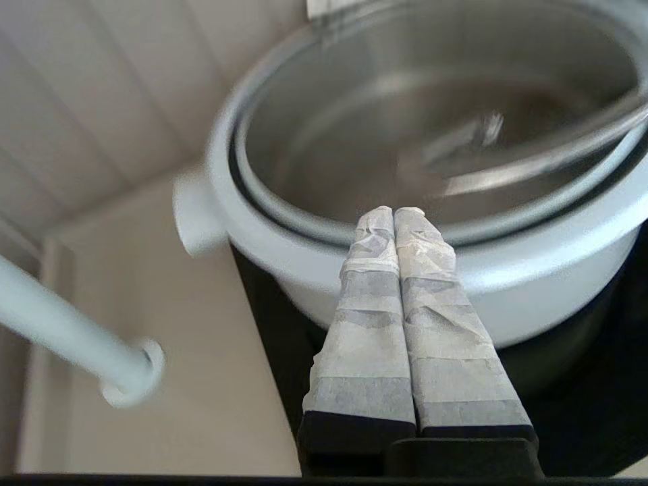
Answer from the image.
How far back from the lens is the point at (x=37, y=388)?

36.7 centimeters

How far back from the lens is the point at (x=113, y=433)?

35.4 centimeters

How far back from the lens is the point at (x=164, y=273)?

44.6 centimeters

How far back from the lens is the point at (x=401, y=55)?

43.9 centimeters

